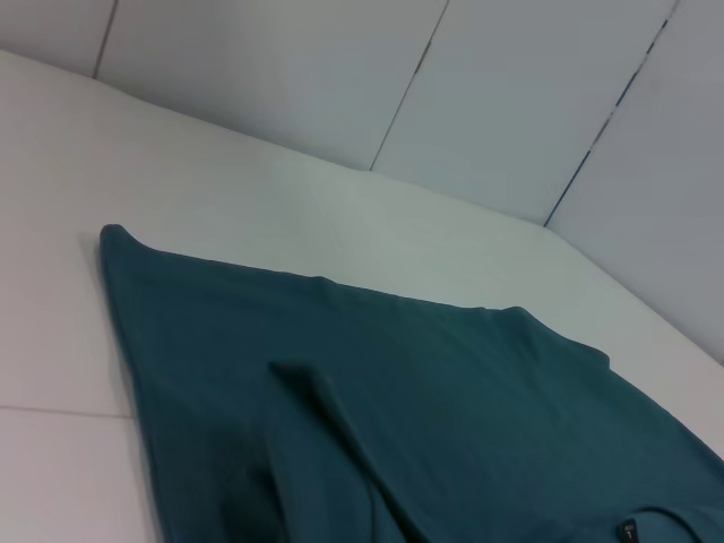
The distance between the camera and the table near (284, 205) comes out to 29.0 in.
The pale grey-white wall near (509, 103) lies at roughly 41.9 in from the camera.
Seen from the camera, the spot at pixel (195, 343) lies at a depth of 17.0 in.
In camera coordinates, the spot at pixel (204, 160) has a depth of 29.5 in.
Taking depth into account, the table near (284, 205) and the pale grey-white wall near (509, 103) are 19.3 in apart.
